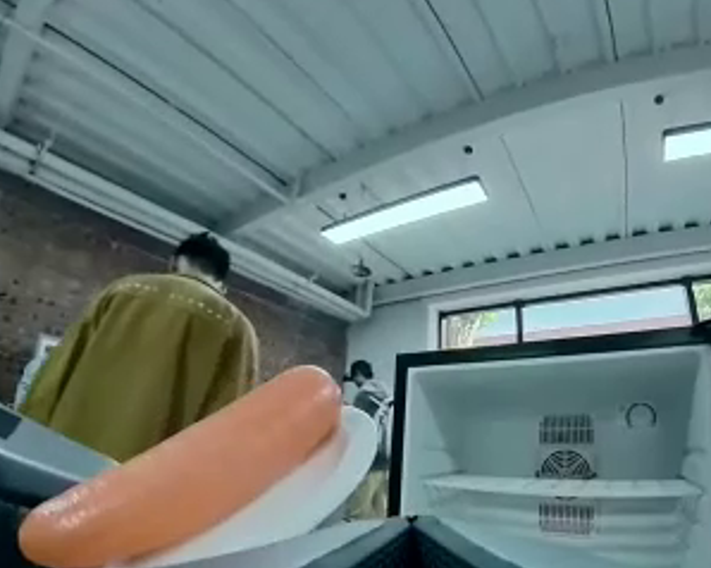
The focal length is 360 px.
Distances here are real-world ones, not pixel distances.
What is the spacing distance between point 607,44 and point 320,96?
152.6 centimetres

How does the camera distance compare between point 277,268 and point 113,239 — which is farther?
point 277,268

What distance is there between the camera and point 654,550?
1.068ft

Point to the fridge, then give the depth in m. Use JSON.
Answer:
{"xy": [571, 454], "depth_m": 0.464}

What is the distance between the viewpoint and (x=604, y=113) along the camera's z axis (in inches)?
67.84

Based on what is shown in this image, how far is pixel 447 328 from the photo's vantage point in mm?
3898

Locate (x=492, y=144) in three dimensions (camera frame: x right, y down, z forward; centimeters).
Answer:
(84.6, -91.5, 215.6)

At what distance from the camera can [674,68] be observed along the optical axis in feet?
3.952

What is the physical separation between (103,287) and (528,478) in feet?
9.546

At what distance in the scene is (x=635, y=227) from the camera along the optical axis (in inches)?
102.49

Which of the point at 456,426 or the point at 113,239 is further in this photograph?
the point at 113,239

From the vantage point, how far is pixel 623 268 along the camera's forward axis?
276.5 centimetres

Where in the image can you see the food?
(189, 464)

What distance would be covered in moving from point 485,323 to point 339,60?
9.348ft

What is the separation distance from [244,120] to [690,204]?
3.343 metres

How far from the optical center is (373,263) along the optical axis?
152.03 inches

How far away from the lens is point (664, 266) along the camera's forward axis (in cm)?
252.7

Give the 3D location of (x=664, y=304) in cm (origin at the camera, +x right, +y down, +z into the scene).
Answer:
(285.9, 9.6, 262.8)

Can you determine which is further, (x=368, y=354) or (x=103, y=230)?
(x=368, y=354)
